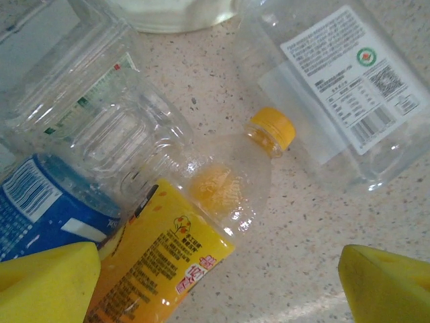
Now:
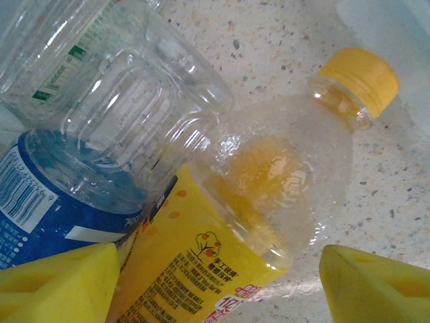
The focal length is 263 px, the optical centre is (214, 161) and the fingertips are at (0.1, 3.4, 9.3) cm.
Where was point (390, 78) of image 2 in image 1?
[290, 126]
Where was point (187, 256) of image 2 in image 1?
[167, 234]
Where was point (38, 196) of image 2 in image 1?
[47, 192]
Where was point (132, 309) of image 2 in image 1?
[123, 279]
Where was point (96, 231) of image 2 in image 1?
[86, 224]
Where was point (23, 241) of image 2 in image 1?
[28, 229]
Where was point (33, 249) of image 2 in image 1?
[34, 237]
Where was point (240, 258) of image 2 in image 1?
[203, 233]
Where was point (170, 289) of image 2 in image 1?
[154, 260]
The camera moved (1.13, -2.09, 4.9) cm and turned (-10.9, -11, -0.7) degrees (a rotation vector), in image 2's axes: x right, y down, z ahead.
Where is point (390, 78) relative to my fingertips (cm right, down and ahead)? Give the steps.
In image 1: (290, 126)
Lens distortion: small, but the shift is too small to rely on once the turn is undone
Depth ≈ 9.6 cm
Right of the camera = (x − centre x) × depth / focal length = (390 − 214) × 9.6 / 263 = 6.4 cm
Down from the camera = (y − centre y) × depth / focal length = (78 − 161) × 9.6 / 263 = -3.0 cm
Offset = (right, down, depth) − fingertips = (6.4, -3.0, 9.6) − (0.1, 3.4, 9.3) = (6.3, -6.4, 0.3) cm
Between the fingers? no
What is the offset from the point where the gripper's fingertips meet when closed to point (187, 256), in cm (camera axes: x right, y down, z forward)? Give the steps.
In image 1: (167, 234)
Lens distortion: small
Corrected for the turn = (167, 234) rotated by (10.9, 11, 0.7) degrees = (218, 181)
Parallax in y = 181 − 256 = -75 px
Pixels from centre = 181 − 161 = 20 px
Depth = (focal length × move down − pixels from centre × move ahead) / parallax = (263 × (-2.09) − 20 × 4.9) / (-75) = (-549.67 − 98) / (-75) = -647.67 / (-75) = 8.6 cm
Right of the camera = (x − centre x) × depth / focal length = (187 − 214) × 8.6 / 263 = -0.9 cm
Down from the camera = (y − centre y) × depth / focal length = (256 − 161) × 8.6 / 263 = 3.1 cm
Offset = (right, down, depth) − fingertips = (-0.9, 3.1, 8.6) − (0.1, 3.4, 9.3) = (-1.0, -0.3, -0.7) cm
Between the fingers? yes
